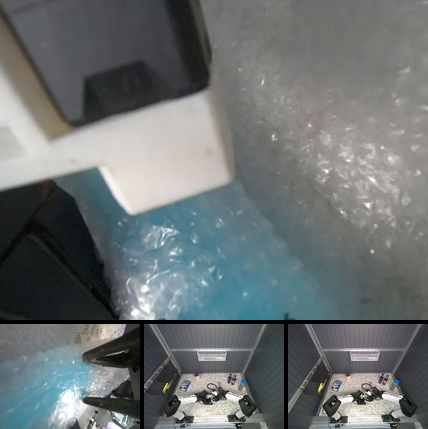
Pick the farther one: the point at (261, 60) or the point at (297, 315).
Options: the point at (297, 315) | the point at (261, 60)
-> the point at (261, 60)
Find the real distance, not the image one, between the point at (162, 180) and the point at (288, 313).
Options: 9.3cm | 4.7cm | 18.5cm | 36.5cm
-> 9.3cm
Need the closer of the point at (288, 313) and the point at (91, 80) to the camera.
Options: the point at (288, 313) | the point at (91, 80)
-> the point at (91, 80)
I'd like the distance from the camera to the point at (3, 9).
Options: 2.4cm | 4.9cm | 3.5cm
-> 4.9cm
